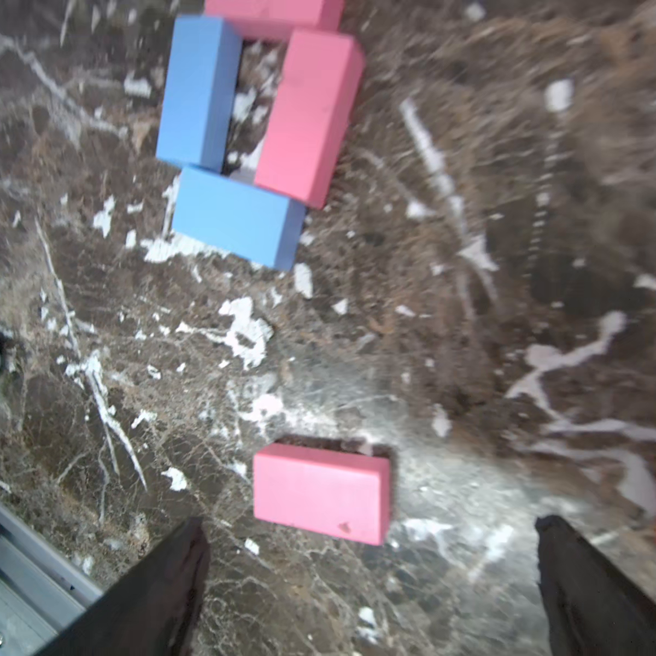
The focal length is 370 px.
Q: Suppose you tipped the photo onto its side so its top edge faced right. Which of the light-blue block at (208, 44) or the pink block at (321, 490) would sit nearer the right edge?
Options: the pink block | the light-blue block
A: the light-blue block
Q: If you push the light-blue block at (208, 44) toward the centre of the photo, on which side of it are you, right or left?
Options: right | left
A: left
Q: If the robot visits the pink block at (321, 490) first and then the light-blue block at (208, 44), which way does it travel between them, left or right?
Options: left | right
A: left
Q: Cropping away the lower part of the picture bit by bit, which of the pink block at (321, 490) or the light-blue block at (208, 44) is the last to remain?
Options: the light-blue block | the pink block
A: the light-blue block
